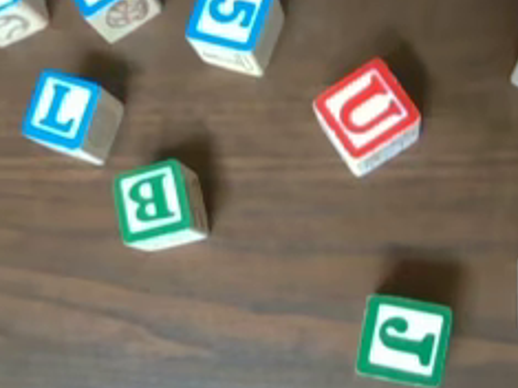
(1) Determine whether the blue-lettered cube at (76, 113) is narrower than 3 in. Write 1 for yes and 0 for no.
Solution: 1
(2) Find the depth of the blue-lettered cube at (76, 113). (Unit: inches)
Solution: 12.1
